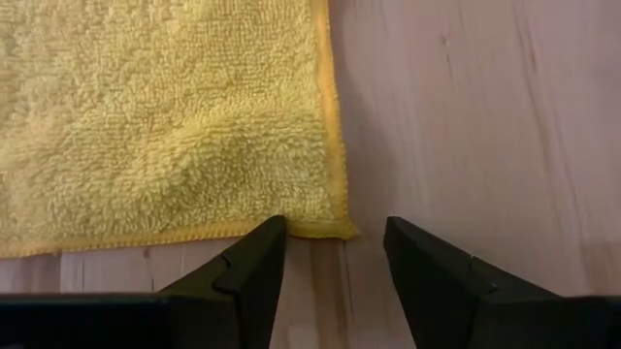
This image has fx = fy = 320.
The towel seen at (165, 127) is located 7.0 cm from the end effector's fingertips.
